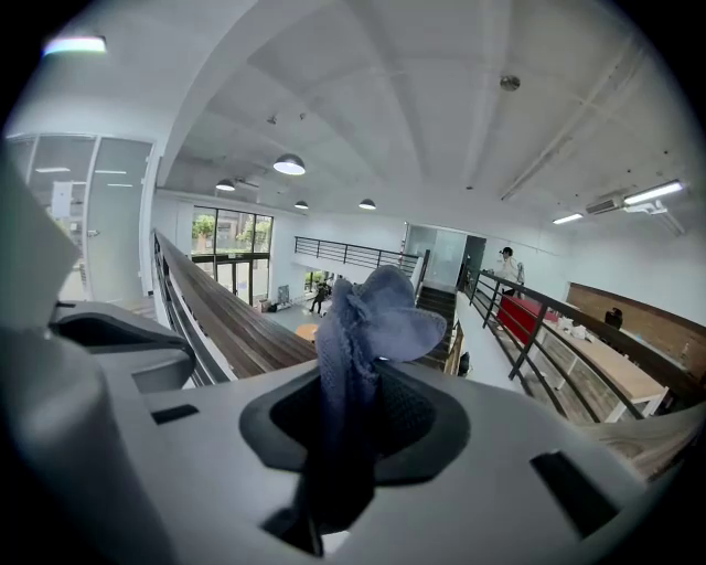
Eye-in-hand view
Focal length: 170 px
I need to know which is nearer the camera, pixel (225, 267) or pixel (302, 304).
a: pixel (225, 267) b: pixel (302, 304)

a

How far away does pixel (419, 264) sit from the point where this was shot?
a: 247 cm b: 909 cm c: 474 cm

c

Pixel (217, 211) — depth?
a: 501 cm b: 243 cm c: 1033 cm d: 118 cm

a

